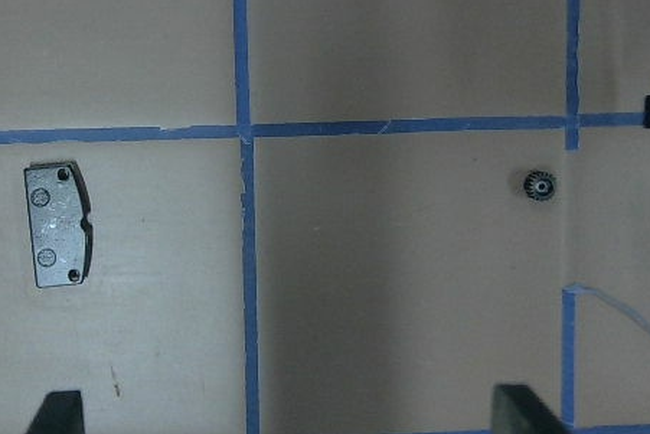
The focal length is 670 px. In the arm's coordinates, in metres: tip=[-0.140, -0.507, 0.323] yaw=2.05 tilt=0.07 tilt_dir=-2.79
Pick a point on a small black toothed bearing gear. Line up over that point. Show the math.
Small black toothed bearing gear: at (539, 183)
Spot straight below the gripper: (248, 217)
Offset right in the picture: about 0.215 m
Offset up in the picture: about 0.021 m
Picture right, in the arm's axes = (cos(yaw), sin(yaw)) = (cos(2.05), sin(2.05)) = (-0.461, 0.887)
Picture up, in the arm's axes = (-sin(yaw), cos(yaw)) = (-0.887, -0.461)
Move = offset right * picture right + offset up * picture up = 0.215 * (-0.461, 0.887) + 0.021 * (-0.887, -0.461) = (-0.118, 0.181) m
Goal = tip + move = (-0.140, -0.507) + (-0.118, 0.181) = (-0.258, -0.326) m
Length of the move = sqrt((-0.118)^2 + 0.181^2) = 0.216 m
Lined up before moving (within 0.02 m)? 0.216 >= 0.02, so no
